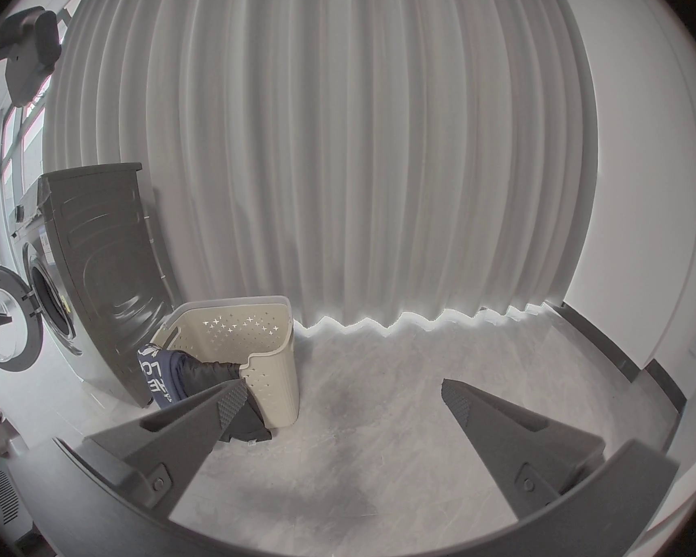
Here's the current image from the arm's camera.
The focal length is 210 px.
**How far does pixel [438, 276] lie from the point of view of this shot? Tell me briefly.**
The camera's distance to pixel [438, 276] comes out to 94 cm.

**How far does pixel [233, 289] lie from the point of view of this shot? Tell me briefly.**
The camera's distance to pixel [233, 289] comes out to 94 cm.

**How far does pixel [516, 236] lie from the point of view of this shot? Tell me briefly.**
The camera's distance to pixel [516, 236] comes out to 87 cm.

**How far does pixel [479, 373] lie from the point of view of this shot? Tell me briefly.**
The camera's distance to pixel [479, 373] comes out to 75 cm.

**How far does pixel [439, 92] lie from the point of view of this shot? Tell me briefly.**
The camera's distance to pixel [439, 92] comes out to 62 cm.

**How far does pixel [382, 427] lie from the point of view of this shot? Tell me briefly.**
The camera's distance to pixel [382, 427] comes out to 58 cm.

**What's the camera's distance to pixel [194, 391]? Answer in a sentence.**
Seen from the camera, pixel [194, 391] lies at a depth of 38 cm.

**Could you work out the distance between pixel [516, 236] and pixel [233, 289]? Answer in a sentence.**
The segment joining pixel [516, 236] and pixel [233, 289] has a length of 142 cm.

